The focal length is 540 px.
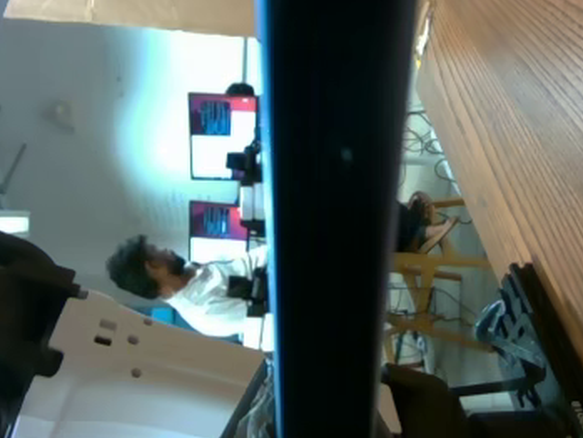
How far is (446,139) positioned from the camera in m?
0.670

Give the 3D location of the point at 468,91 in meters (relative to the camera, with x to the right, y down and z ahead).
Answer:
(0.203, -0.146, 0.600)

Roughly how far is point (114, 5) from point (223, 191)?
3378 millimetres

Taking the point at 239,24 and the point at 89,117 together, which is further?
the point at 89,117

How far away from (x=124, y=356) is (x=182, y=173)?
4.242 metres

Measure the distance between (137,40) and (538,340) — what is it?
4268 mm

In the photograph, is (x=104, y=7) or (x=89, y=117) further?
(x=89, y=117)

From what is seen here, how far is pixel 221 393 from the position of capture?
28.9cm

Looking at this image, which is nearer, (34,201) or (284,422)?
(284,422)

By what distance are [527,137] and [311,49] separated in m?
0.486

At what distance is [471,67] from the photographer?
0.595m

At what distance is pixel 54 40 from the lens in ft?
13.990

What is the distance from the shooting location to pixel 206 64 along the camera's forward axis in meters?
4.150

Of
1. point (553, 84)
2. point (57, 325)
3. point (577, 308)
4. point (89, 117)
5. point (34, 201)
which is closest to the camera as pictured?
point (57, 325)

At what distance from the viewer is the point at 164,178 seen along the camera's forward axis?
4.480 meters

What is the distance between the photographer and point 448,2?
66.7 cm

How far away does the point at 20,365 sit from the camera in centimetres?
25.2

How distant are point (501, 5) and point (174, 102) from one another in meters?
3.971

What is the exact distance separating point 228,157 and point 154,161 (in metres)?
1.136

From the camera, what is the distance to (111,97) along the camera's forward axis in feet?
14.285

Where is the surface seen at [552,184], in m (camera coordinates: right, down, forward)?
(0.216, -0.028, 0.434)

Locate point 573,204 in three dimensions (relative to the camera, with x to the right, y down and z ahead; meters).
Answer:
(0.218, -0.011, 0.406)

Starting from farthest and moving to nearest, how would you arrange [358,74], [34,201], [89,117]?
[34,201]
[89,117]
[358,74]
